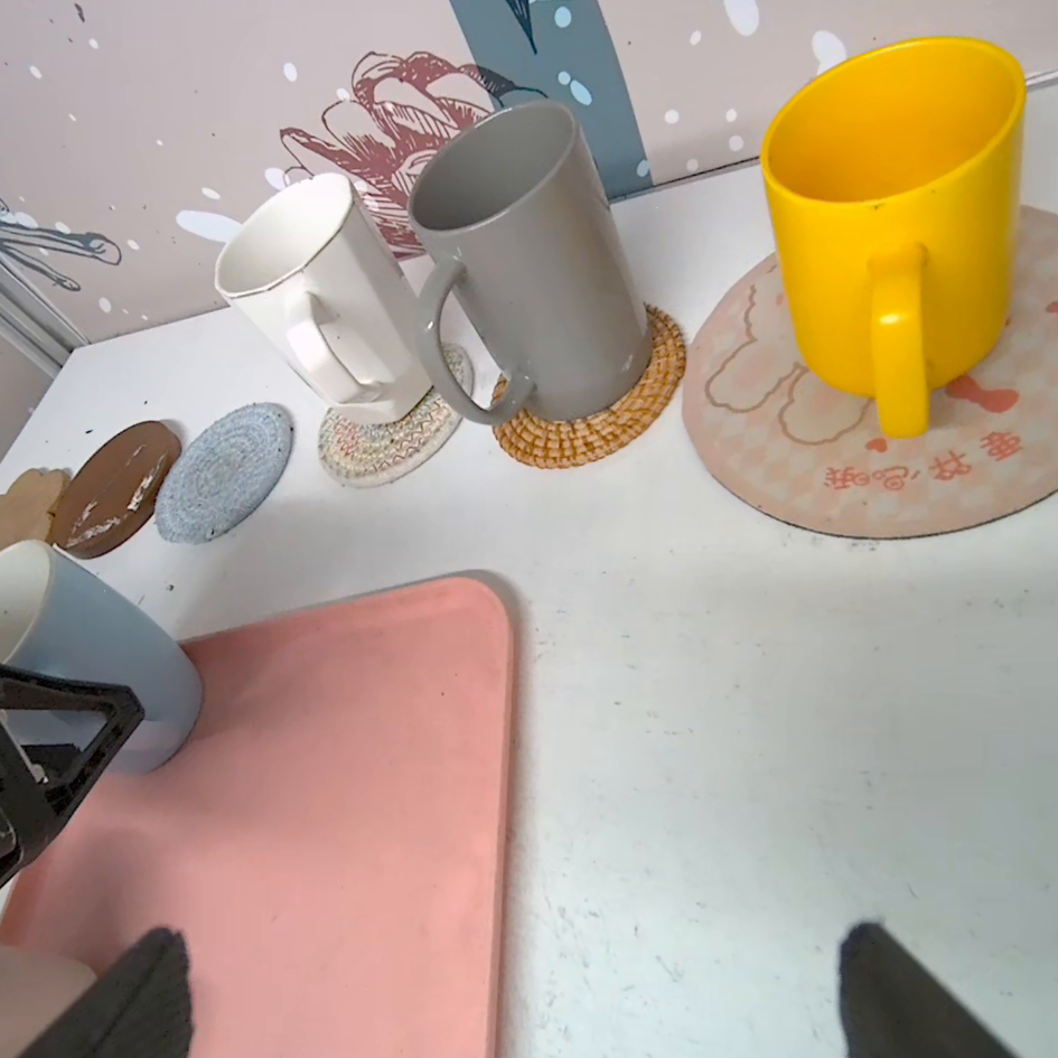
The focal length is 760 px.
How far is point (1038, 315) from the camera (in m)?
0.30
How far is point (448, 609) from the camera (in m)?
0.36
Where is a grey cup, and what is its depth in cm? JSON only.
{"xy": [512, 222], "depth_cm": 29.5}
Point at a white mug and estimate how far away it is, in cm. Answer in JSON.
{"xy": [310, 278], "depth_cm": 35.5}
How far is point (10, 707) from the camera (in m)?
0.26
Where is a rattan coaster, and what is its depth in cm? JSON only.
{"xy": [534, 441], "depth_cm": 38.8}
